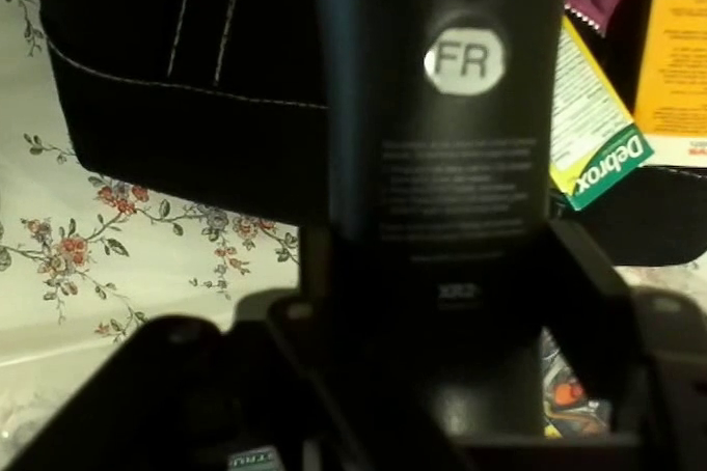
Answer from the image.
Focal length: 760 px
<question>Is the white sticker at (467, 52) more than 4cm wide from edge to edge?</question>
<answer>no</answer>
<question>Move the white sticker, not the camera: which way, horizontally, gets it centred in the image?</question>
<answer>left</answer>
